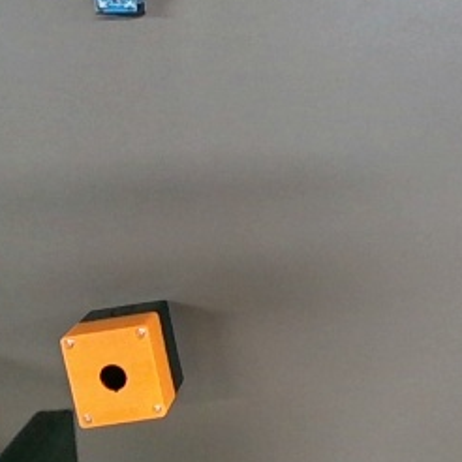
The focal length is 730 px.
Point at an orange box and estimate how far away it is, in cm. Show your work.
Position in the image: (119, 354)
Opposite edges: (68, 374), (178, 356)
Size in the image = √((178 - 68)² + (374 - 356)²) = 111 px
Physical size ≈ 8.8 cm
Distance = focal length × physical size / size in the image = 730 × 8.8 / 111 = 57.9 cm
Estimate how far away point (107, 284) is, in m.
0.63
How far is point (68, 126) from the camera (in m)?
0.62
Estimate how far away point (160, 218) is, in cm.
62.5
